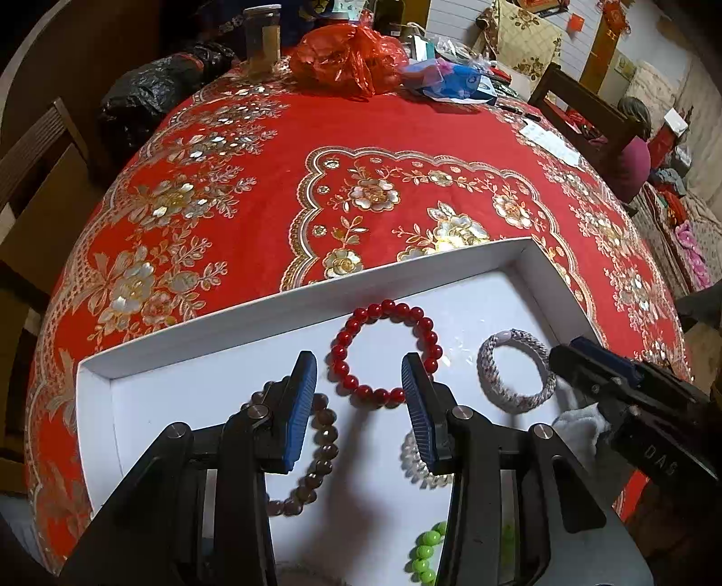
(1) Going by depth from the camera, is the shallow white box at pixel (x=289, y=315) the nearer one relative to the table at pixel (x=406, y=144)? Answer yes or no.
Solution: yes
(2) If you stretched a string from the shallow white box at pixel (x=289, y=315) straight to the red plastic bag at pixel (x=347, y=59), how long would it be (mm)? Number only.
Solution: 439
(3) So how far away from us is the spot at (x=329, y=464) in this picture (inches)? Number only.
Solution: 5.0
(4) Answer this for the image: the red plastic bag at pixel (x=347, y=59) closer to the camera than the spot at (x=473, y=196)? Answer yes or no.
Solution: no
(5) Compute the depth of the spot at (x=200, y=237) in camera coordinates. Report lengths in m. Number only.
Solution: 0.202
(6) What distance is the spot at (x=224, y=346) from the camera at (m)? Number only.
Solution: 0.154
